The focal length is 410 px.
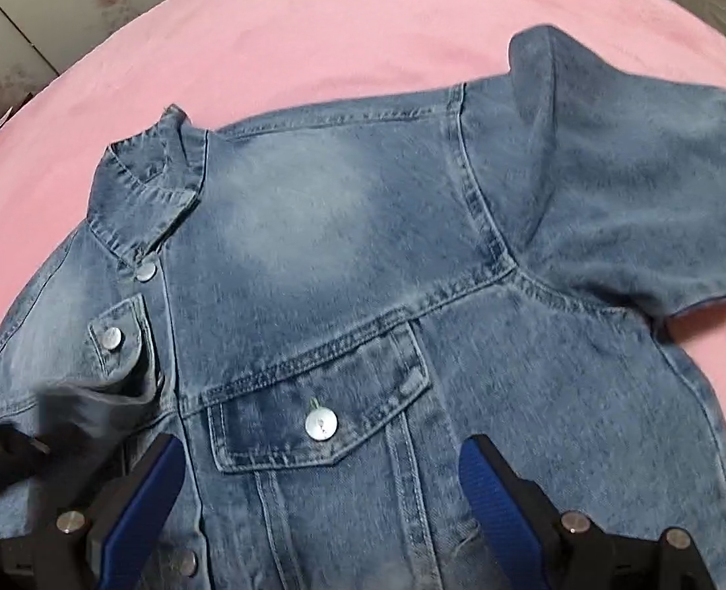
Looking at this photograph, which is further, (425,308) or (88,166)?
(88,166)

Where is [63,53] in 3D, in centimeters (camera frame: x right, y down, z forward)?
(-147.5, -129.6, 137.5)

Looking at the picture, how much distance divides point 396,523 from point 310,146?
26.2 cm

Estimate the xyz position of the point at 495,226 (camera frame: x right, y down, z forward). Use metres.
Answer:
(0.076, -0.039, 0.220)

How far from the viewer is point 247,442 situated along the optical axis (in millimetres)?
197

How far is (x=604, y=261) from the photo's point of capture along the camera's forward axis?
0.624ft

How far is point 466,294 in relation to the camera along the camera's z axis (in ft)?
0.677

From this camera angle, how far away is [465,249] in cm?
21.9

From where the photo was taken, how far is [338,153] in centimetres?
28.4

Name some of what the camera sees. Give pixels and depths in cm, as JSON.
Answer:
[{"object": "chest pocket", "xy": [321, 414], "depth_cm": 19.5}, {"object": "jacket", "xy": [387, 284], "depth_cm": 22.2}, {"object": "pink bed cover", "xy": [321, 6], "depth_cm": 46.8}]

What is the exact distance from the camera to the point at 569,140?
0.724 feet

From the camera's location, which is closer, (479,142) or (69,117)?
(479,142)

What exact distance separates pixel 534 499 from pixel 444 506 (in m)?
0.089

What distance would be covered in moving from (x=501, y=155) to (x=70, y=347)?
0.353 metres

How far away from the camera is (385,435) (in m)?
0.185

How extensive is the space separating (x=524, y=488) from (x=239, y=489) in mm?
156

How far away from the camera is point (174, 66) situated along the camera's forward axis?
0.520 m
